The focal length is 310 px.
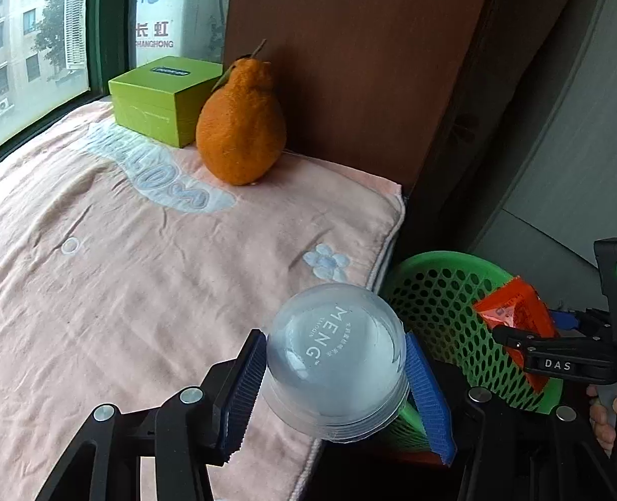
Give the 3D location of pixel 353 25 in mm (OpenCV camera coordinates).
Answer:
(43, -246, 270)

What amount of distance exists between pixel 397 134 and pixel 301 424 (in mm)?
325

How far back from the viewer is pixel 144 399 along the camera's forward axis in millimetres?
184

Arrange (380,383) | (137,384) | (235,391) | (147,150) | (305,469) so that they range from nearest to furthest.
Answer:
(235,391), (380,383), (305,469), (137,384), (147,150)

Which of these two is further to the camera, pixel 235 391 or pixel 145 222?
pixel 145 222

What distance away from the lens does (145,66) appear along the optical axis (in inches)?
16.92

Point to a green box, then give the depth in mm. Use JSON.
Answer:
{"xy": [162, 97], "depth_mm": 351}

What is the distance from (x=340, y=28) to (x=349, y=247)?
0.245 metres

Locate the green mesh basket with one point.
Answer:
[439,263]

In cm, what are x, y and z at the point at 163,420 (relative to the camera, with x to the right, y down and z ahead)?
(-3.8, 4.3, 6.5)

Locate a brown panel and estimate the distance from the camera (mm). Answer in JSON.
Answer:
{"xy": [359, 42], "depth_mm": 282}

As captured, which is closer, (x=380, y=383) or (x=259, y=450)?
(x=380, y=383)

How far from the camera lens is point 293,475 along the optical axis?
16.4cm

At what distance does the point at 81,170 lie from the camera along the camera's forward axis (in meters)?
0.353

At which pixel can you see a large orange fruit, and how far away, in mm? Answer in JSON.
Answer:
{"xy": [240, 128], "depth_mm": 298}

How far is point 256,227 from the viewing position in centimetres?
31.3

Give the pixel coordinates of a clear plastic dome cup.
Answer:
(333, 369)

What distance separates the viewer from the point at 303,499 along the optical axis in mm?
157

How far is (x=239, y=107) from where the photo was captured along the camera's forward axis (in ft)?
0.969

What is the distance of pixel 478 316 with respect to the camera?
0.420m

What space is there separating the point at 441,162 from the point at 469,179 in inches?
4.05

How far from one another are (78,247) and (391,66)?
38.9 centimetres

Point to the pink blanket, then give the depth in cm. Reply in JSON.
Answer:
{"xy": [107, 294], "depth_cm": 23.8}
